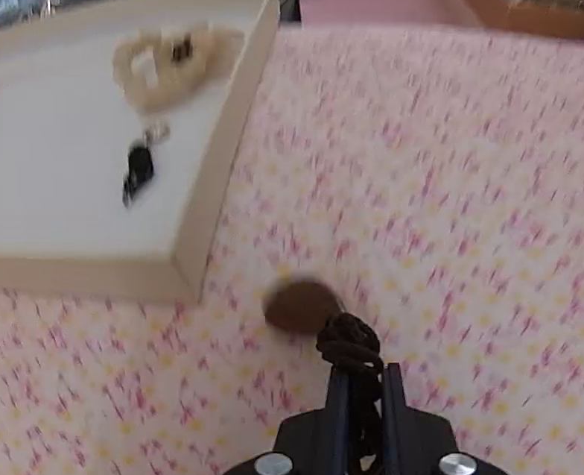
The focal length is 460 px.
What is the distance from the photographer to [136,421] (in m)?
0.154

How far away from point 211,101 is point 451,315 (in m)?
0.177

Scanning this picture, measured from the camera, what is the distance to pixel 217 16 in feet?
1.019

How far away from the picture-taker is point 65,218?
8.54 inches

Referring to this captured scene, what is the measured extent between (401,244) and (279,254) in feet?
0.166

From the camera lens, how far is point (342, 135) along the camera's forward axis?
0.753 ft

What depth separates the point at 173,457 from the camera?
0.476 feet

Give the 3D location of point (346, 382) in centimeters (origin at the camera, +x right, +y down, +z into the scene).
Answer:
(1.4, 3.8, 11.6)

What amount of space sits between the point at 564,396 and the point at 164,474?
0.481ft

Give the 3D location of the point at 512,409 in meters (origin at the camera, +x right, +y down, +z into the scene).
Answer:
(0.076, 0.060, 0.139)

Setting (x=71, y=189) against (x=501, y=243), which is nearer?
(x=501, y=243)

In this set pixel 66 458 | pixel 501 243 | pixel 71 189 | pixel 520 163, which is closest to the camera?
pixel 66 458

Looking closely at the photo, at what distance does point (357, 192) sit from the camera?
205 millimetres

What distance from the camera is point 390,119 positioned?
233 mm

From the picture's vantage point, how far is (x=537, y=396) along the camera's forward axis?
0.460 ft

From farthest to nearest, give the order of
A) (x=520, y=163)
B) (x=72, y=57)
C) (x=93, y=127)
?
1. (x=72, y=57)
2. (x=93, y=127)
3. (x=520, y=163)

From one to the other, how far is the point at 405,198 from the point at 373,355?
9.8 cm

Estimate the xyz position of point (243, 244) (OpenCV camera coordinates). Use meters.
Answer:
(-0.021, 0.003, 0.195)

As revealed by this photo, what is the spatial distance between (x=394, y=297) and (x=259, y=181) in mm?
86

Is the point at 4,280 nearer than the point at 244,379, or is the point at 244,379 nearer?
the point at 244,379

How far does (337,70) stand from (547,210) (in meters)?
0.147

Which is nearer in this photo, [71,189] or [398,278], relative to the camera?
[398,278]

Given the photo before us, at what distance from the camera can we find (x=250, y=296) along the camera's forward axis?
7.09 inches
